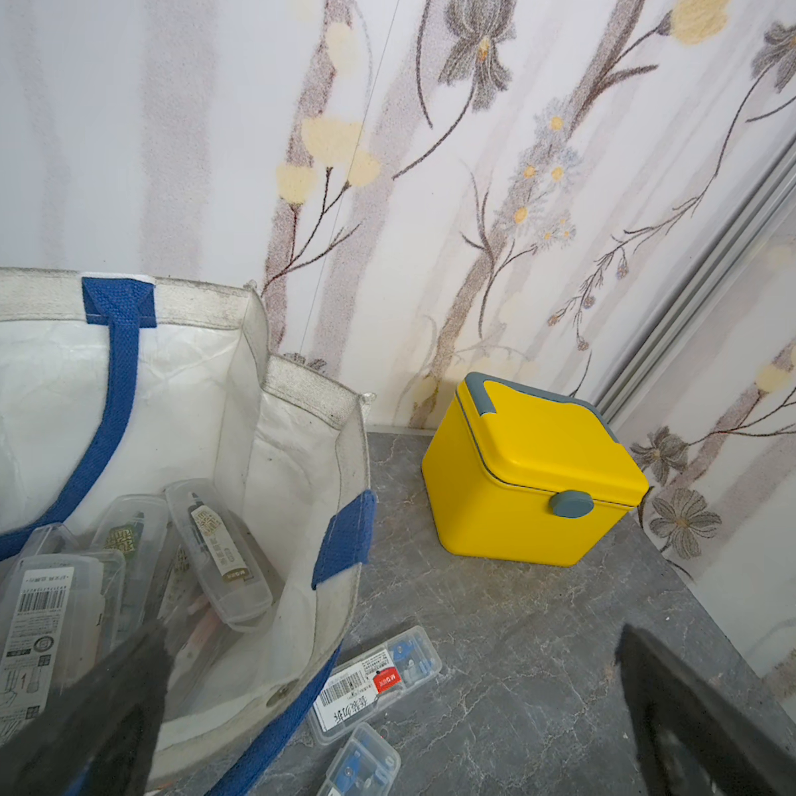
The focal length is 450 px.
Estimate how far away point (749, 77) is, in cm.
54.8
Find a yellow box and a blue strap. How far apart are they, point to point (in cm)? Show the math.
Yellow box: at (534, 479), depth ≈ 44.5 cm
Blue strap: at (349, 537), depth ≈ 21.2 cm
Gap in the image plane ≈ 16.3 cm
Depth gap = 44.5 − 21.2 = 23.3 cm
Straight-line distance = √(gap in the image plane² + depth gap²) = √(16.3² + 23.3²) = 28.4 cm
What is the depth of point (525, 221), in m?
0.562
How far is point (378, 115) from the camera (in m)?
0.435
